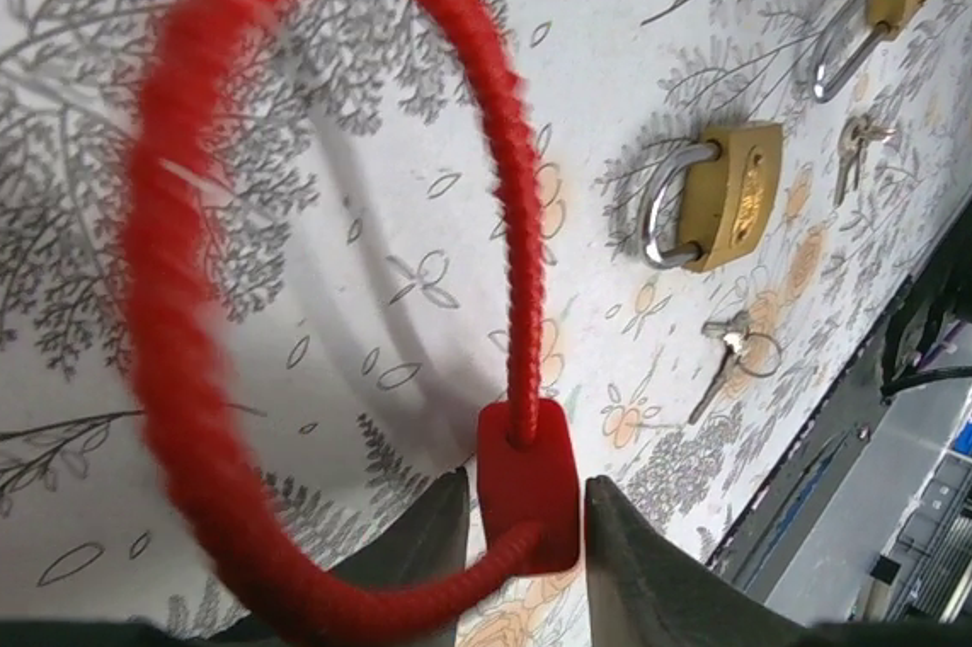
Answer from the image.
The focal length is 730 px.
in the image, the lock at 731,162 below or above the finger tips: above
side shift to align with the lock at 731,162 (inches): 2.0 to the right
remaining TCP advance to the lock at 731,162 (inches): 3.0
